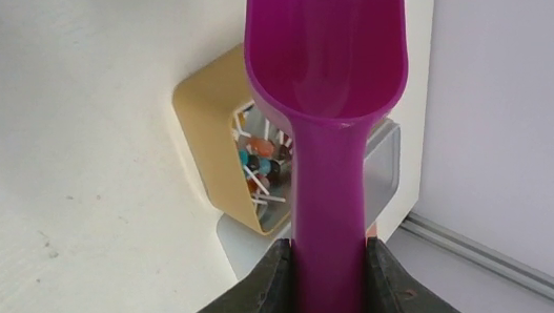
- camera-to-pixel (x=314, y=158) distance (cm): 13.4
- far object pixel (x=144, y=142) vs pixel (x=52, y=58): pixel (x=144, y=142)
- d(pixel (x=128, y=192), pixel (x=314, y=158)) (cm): 18.8
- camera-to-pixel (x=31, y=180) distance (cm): 24.3
